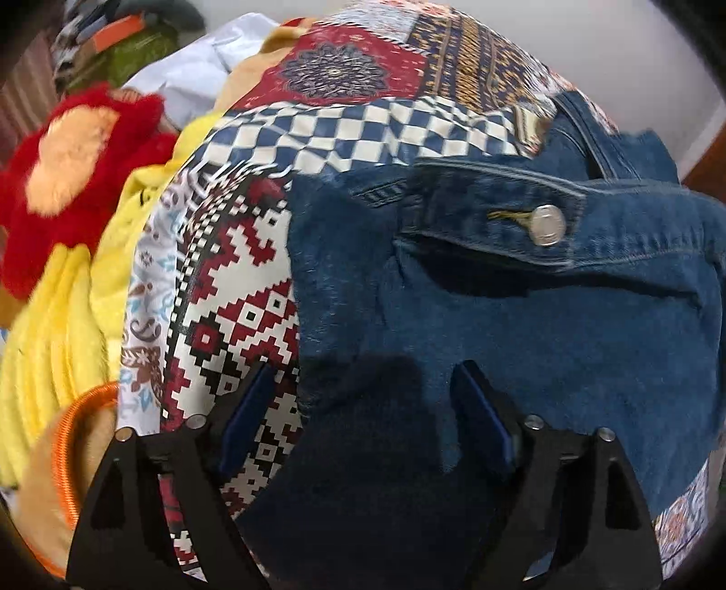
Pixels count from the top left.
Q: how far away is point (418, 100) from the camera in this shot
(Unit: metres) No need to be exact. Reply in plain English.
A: Along the camera's viewing axis, point (418, 100) is 0.17 metres out.
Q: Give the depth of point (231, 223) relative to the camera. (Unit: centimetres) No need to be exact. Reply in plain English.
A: The z-distance from the camera to point (231, 223) is 11 centimetres.
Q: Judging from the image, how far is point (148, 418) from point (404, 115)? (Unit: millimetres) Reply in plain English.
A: Measured point to point, point (148, 418) and point (404, 115) are 222 millimetres apart.
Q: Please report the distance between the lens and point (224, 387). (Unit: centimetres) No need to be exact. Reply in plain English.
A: Point (224, 387) is at a depth of 10 centimetres.
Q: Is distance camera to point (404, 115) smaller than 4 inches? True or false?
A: false
